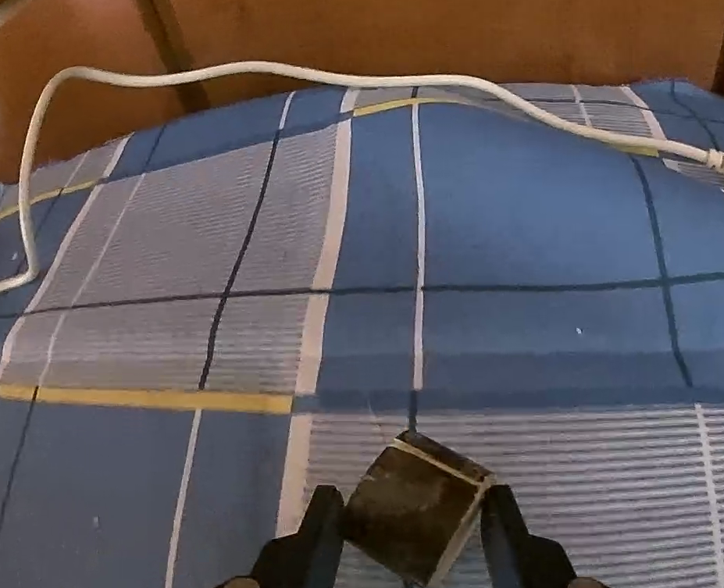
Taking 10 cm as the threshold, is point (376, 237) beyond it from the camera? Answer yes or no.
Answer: Yes.
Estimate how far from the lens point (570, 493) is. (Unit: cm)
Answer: It's about 12.1 cm away.
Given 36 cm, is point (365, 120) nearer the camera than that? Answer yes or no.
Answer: Yes.
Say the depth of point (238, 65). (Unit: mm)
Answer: 250 mm or so.
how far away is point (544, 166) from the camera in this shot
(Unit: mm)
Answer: It's about 182 mm away.
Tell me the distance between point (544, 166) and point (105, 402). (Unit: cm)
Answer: Around 20.2 cm, point to point.
